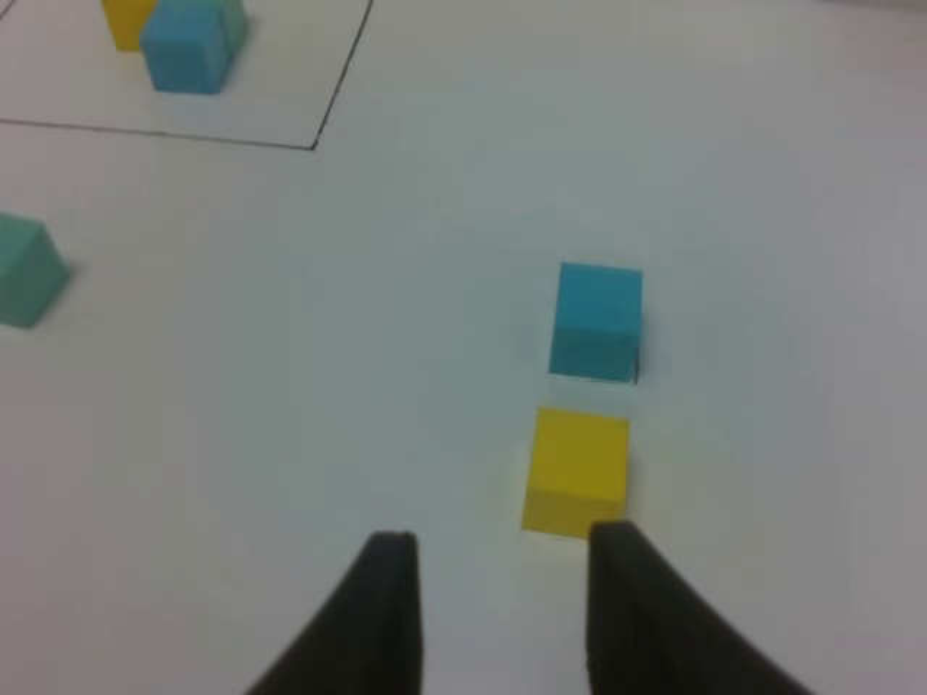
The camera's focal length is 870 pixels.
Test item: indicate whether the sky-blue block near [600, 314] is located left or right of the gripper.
Right.
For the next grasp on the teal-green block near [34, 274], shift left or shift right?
Left.
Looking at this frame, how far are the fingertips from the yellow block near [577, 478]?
Approx. 0.246 m.
